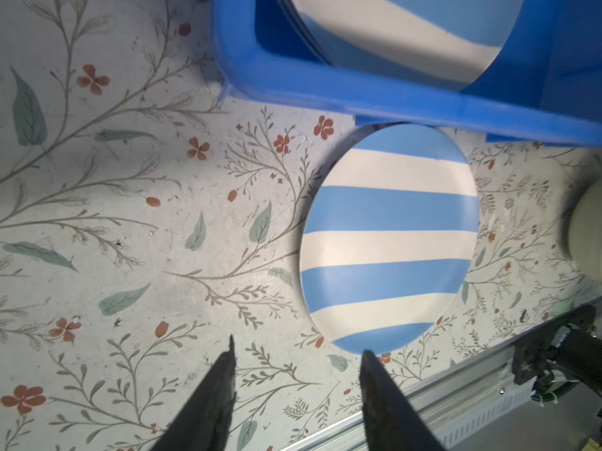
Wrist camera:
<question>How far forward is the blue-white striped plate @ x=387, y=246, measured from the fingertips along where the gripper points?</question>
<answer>Approx. 14.2 cm.</answer>
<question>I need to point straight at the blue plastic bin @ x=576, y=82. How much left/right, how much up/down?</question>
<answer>Shift it 28.0 cm right and 8.0 cm up.</answer>
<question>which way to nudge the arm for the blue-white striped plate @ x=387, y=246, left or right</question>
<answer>Right, no doubt.</answer>
